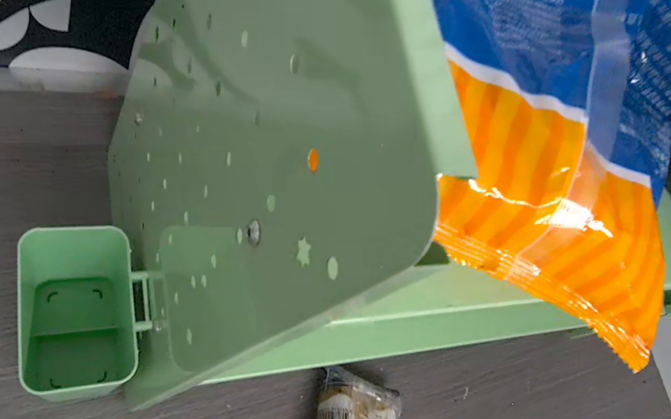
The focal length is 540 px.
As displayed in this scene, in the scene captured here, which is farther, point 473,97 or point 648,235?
point 648,235

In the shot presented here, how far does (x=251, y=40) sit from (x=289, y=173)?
0.053 metres

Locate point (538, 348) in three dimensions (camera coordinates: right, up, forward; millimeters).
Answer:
(231, -149, 623)

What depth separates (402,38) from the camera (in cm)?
12.3

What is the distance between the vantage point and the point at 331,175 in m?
0.146

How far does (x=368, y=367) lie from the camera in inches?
19.99

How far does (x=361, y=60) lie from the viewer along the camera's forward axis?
135 mm

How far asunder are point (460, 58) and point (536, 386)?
1.637 feet

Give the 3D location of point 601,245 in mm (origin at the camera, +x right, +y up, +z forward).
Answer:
(101, -13, 212)

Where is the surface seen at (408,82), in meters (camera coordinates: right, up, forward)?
(0.016, 0.026, 0.121)

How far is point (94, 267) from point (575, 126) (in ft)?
1.041

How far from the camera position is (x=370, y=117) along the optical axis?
0.132 meters

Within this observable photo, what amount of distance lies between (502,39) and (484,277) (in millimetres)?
86

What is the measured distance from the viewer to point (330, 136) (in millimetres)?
147

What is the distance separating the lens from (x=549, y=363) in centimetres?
62.4

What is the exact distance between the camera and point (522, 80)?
20.2cm

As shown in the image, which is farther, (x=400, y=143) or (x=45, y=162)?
(x=45, y=162)

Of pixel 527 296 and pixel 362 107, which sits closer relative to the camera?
pixel 362 107

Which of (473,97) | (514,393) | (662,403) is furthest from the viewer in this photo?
(662,403)

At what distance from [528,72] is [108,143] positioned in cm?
37.0

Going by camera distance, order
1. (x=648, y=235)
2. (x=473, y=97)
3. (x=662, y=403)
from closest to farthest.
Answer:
(x=473, y=97) < (x=648, y=235) < (x=662, y=403)

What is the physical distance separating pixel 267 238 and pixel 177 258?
4.25 inches

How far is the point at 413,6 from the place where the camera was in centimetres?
12.6
